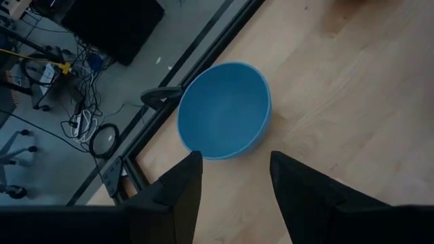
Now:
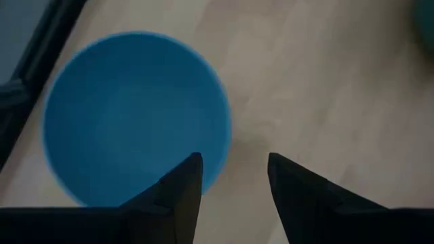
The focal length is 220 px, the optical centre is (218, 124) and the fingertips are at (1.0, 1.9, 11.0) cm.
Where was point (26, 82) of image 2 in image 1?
[183, 87]
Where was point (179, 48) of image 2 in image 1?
[256, 74]
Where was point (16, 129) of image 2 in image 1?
[169, 112]
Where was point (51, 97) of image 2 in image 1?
[184, 98]
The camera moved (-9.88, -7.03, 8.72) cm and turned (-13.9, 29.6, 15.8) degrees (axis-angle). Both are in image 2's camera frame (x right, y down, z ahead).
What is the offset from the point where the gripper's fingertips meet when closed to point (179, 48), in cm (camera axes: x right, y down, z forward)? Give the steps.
In image 1: (256, 74)
Lens distortion: small
Without the rotation = (256, 74) rotated by (13.9, -29.6, -15.8) degrees = (111, 14)
Shift in x = 111 − 179 = -68 px
Pixels from centre = 111 − 218 = -107 px
Depth = (focal length × move right − pixels from centre × move ahead) / shift = (220 × (-9.88) − (-107) × 8.72) / (-68) = (-2173.6 − (-933.04)) / (-68) = -1240.56 / (-68) = 18.2 cm
Right of the camera = (x − centre x) × depth / focal length = (179 − 218) × 18.2 / 220 = -3.2 cm
Down from the camera = (y − centre y) × depth / focal length = (48 − 124) × 18.2 / 220 = -6.3 cm
From the fingertips = (right, down, depth) − fingertips = (-3.2, -6.3, 18.2) − (1.0, 1.9, 11.0) = (-4.2, -8.2, 7.2) cm
Between the fingers? no
